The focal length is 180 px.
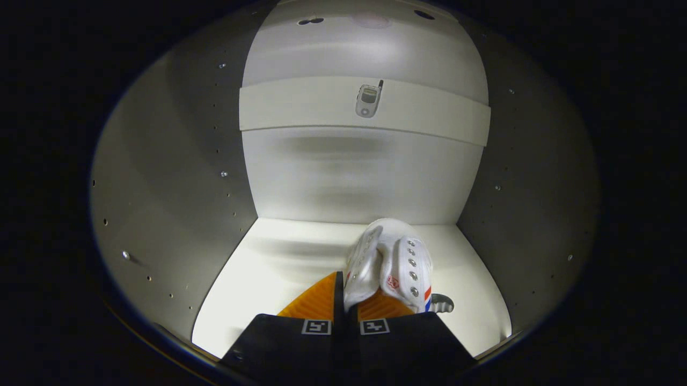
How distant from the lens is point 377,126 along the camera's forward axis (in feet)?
0.61

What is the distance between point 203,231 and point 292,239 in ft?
0.39

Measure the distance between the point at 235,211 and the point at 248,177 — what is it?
0.06 m

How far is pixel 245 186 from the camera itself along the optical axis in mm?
222

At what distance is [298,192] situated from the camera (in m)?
0.23

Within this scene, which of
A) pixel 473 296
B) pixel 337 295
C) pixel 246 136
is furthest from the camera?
pixel 246 136

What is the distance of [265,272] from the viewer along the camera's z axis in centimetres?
16.4

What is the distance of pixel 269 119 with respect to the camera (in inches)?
7.14

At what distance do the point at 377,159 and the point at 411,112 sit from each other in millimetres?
80

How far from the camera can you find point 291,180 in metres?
0.23

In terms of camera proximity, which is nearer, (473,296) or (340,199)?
(473,296)

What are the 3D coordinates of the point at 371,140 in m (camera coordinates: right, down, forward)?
(0.029, -0.080, 0.195)

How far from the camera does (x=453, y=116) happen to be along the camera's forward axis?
16.8 cm

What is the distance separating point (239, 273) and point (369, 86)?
285mm

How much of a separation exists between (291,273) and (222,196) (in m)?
0.13

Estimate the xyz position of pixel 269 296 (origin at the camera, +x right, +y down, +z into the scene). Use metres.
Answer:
(-0.076, 0.109, 0.135)

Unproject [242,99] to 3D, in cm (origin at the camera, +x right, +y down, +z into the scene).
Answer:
(-13.8, -15.1, 16.3)

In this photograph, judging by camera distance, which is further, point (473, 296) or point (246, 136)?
point (246, 136)

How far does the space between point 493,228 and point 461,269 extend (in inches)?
2.96

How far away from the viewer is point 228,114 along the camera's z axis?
15.5cm

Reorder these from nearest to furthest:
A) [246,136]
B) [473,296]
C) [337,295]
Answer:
[337,295] → [473,296] → [246,136]

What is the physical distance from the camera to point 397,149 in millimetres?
199
